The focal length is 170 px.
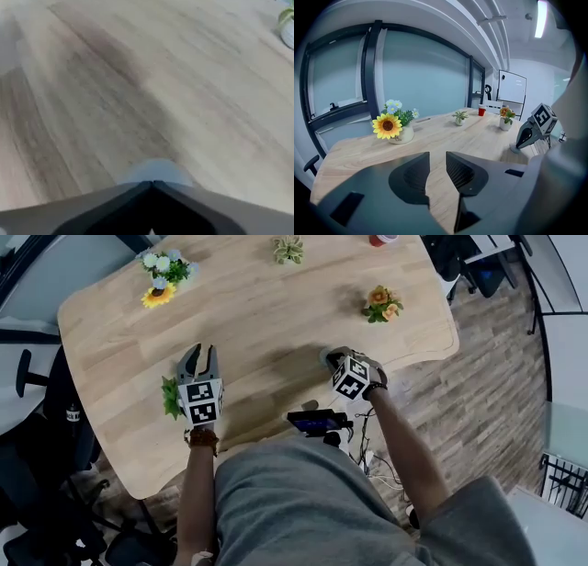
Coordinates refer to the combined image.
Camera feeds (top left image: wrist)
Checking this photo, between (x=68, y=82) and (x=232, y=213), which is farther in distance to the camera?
(x=68, y=82)

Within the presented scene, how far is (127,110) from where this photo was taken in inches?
5.97

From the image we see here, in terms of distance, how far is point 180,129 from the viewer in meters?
0.146

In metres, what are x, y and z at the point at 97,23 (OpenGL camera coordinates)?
(-0.070, 0.131, -0.208)

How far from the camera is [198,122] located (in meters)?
0.150

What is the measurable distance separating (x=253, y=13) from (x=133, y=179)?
365 mm

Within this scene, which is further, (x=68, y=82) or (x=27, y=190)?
(x=68, y=82)

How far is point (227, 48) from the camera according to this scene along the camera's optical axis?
20.1 centimetres

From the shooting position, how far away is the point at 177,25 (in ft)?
0.705

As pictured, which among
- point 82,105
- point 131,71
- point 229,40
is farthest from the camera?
point 229,40

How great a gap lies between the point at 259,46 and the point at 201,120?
6.82 inches

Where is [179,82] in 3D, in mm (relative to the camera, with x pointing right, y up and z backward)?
(34, 37, -169)

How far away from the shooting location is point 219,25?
0.737 ft

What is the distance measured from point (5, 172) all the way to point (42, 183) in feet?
0.126

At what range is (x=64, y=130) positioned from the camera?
0.139 metres

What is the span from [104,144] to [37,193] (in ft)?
0.224

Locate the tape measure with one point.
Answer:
(154, 171)

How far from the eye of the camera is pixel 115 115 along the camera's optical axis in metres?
0.149
